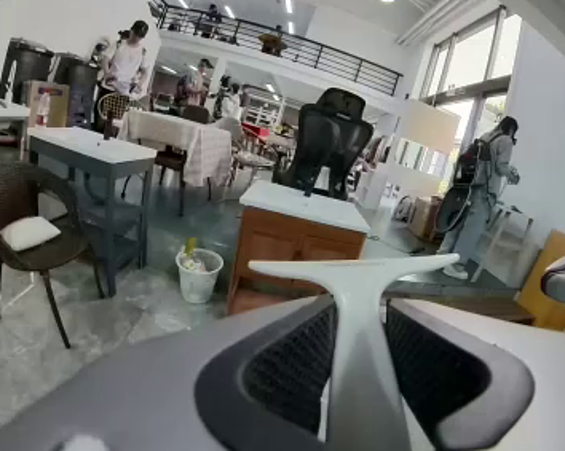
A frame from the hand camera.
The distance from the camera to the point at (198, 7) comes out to 5.97 meters.
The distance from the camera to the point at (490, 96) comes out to 2.72 meters.
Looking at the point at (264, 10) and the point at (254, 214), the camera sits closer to the point at (254, 214).
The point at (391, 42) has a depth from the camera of 5.48 meters.
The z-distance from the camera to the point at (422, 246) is 2.59 meters.
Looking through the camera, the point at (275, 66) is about 6.15 meters away.
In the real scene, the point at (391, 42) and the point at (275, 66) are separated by 3.69 meters, point to point.
